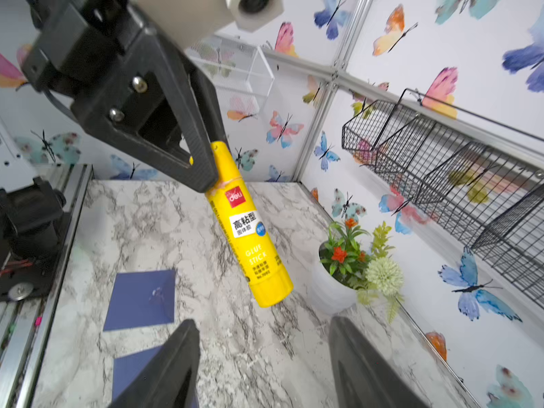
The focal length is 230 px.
Subtracting the depth of the surface at [502, 166] from that of the surface at [234, 66] gives 210 mm.
Checking the surface at [67, 354] against the surface at [380, 29], the farther from the camera turns out to be the surface at [380, 29].
In camera coordinates, the surface at [403, 51] has a depth of 624 mm.
The surface at [70, 239] sits 460 mm from the camera.
In camera coordinates, the surface at [507, 304] has a depth of 459 mm.
